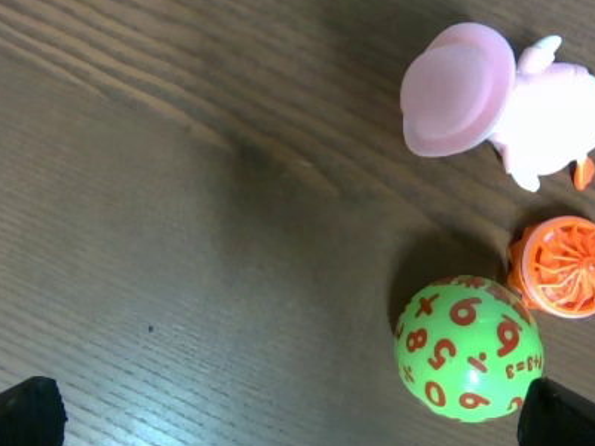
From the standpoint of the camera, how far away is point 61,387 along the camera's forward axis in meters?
0.239

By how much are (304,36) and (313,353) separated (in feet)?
0.571

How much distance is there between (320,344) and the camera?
25.5 cm

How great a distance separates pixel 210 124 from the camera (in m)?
0.261

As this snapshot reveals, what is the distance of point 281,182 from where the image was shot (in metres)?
0.262

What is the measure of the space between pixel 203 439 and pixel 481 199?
197 millimetres

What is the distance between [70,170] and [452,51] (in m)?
0.201

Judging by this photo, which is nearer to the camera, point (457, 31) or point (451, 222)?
point (457, 31)

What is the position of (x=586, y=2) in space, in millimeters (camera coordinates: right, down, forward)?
(172, -131, 293)

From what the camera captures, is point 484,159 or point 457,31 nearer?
point 457,31

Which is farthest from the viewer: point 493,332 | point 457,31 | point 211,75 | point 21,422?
point 211,75

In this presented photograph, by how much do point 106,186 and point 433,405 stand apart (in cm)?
19.4

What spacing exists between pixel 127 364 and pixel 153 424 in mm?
33

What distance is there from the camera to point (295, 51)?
27.1cm

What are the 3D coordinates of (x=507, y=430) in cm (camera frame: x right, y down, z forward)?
(11.4, 11.2, 26.1)

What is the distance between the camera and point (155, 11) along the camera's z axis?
0.265m

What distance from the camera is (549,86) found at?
240mm

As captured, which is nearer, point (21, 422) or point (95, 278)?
point (21, 422)

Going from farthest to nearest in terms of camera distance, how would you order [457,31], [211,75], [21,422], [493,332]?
[211,75], [457,31], [493,332], [21,422]

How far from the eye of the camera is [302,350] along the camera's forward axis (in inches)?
9.99

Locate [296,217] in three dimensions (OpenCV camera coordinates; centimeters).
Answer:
(-0.1, -0.3, 26.1)

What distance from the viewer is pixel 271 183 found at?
0.261 metres
